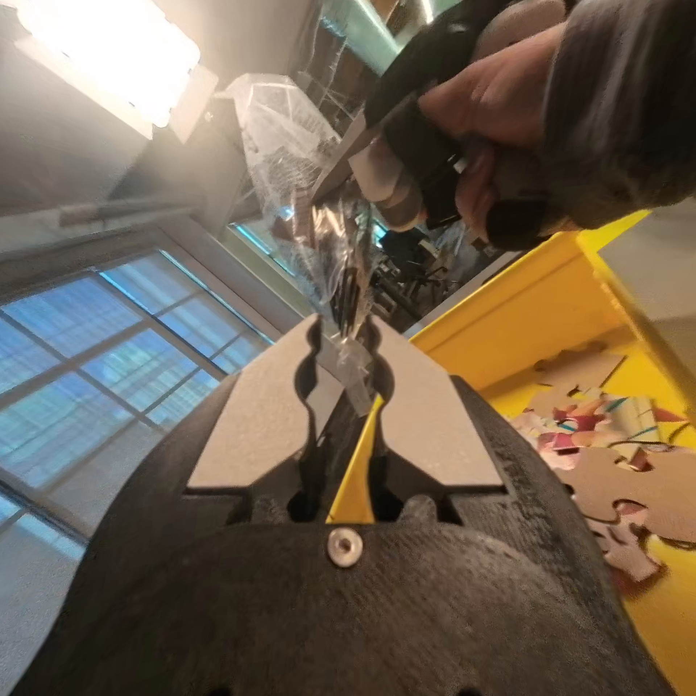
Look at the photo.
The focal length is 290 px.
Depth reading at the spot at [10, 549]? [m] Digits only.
1.64
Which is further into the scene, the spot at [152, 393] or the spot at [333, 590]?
spot at [152, 393]
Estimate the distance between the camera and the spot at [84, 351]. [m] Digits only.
2.40
